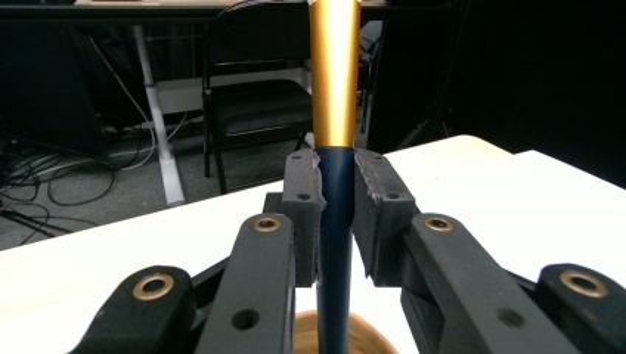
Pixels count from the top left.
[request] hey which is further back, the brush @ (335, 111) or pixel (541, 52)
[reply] Pixel (541, 52).
